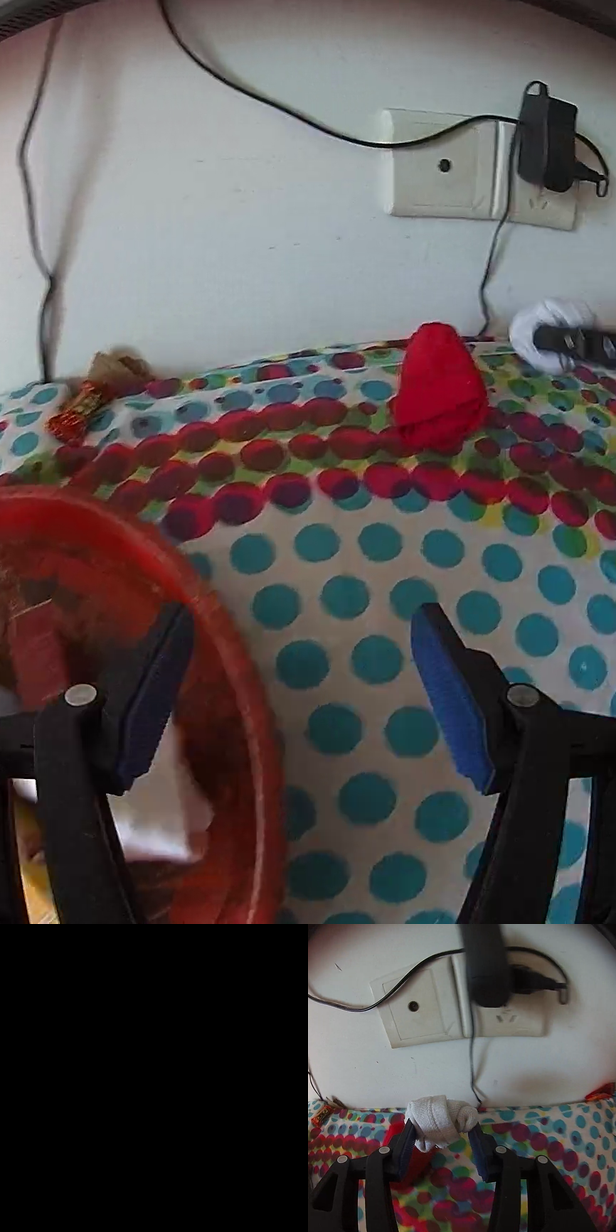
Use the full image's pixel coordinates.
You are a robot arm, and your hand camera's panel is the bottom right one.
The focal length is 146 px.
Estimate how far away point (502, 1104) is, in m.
0.209
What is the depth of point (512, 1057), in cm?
15.7
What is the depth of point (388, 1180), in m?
0.060
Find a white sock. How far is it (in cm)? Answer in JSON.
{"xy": [440, 1123], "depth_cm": 9.7}
